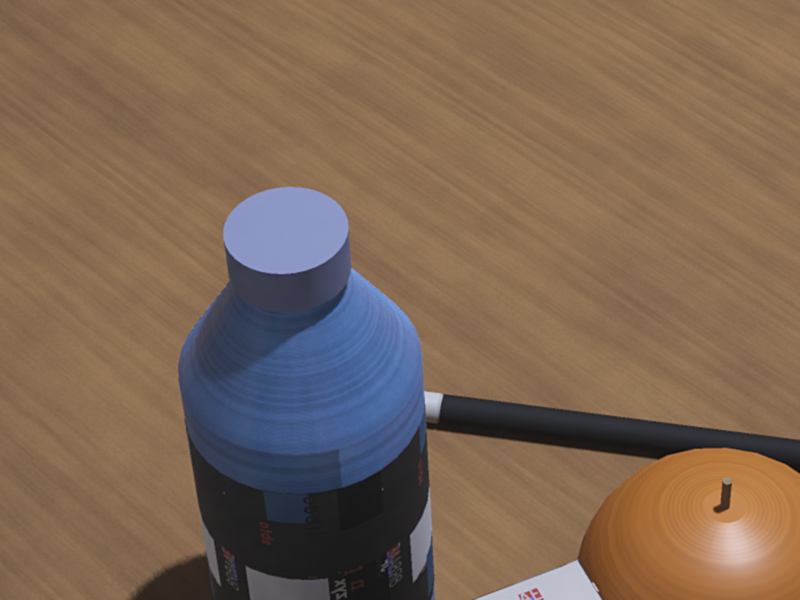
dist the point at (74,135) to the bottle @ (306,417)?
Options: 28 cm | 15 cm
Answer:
28 cm
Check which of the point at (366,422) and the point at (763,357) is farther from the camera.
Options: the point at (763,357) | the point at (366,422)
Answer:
the point at (763,357)
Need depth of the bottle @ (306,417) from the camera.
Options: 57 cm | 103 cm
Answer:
57 cm
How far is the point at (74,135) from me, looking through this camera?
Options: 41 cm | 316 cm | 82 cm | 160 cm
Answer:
82 cm
